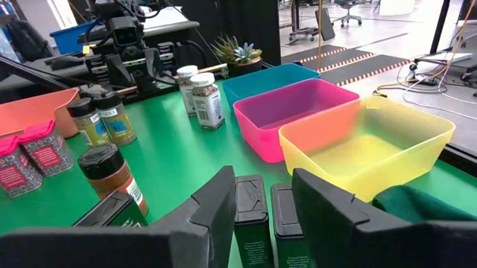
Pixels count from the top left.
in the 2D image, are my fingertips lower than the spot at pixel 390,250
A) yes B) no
B) no
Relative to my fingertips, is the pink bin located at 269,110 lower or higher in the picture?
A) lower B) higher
B) higher
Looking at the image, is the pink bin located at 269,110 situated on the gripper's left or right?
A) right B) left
A) right
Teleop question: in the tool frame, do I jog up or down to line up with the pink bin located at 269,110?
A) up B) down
B) down
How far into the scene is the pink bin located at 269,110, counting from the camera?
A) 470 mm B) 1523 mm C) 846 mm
A) 470 mm
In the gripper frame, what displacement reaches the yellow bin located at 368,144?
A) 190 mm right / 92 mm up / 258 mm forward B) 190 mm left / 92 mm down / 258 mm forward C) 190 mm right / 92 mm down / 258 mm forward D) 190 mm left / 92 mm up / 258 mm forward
C) 190 mm right / 92 mm down / 258 mm forward
